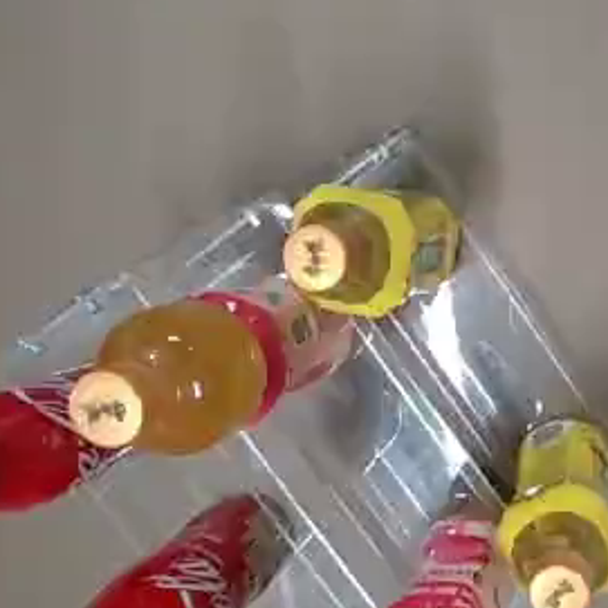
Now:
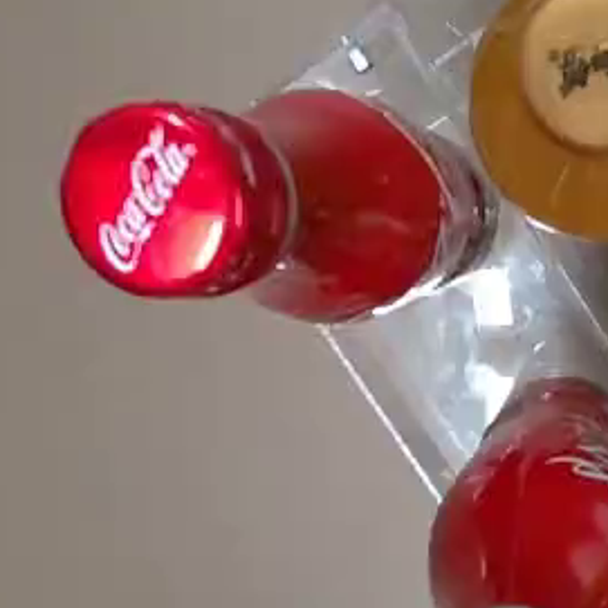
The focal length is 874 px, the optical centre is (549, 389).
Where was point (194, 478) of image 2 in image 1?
[60, 538]
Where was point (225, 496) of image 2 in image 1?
[84, 550]
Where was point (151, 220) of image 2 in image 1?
out of view
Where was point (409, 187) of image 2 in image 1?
[47, 447]
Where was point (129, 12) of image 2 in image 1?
out of view
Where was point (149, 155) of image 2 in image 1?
out of view
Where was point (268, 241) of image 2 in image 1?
out of view
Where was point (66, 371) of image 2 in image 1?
out of view
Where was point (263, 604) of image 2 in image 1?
out of view
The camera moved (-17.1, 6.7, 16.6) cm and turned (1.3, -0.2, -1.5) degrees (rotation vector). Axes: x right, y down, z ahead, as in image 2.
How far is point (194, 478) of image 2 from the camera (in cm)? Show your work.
In image 1: (60, 538)
Lens distortion: small
Corrected for the turn = (60, 538) rotated by (-1.3, 0.2, 1.5) degrees = (58, 545)
Shift in x = 58 − 194 = -136 px
Pixels from centre = 58 − 549 = -491 px
Depth = (focal length × move right − pixels from centre × move ahead) ÷ shift = (874 × (-17.1) − (-491) × 16.6) ÷ (-136) = (-14945.4 − (-8150.6)) ÷ (-136) = -6794.8 ÷ (-136) = 50.0 cm
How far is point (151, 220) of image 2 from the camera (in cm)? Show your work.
In image 1: out of view, so can't triangulate
Depth ≈ 11.9 cm
